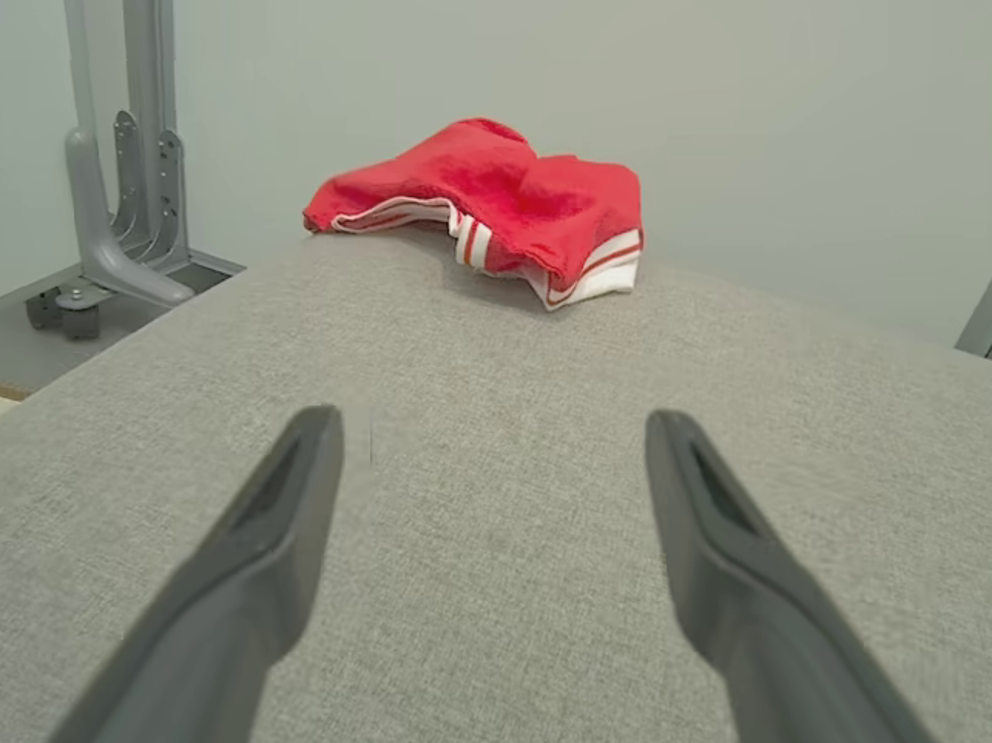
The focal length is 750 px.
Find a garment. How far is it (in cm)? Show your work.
Pixel: (534, 211)
Endpoints: (373, 166), (639, 254)
Apparent size = √((639 − 373)² + (254 − 166)²) = 280 px
Actual size ≈ 18.9 cm
Distance = focal length × actual size / apparent size = 750 × 18.9 / 280 = 50.6 cm
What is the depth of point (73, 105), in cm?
86.7
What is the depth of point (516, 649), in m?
0.23
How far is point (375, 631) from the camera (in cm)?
23.4
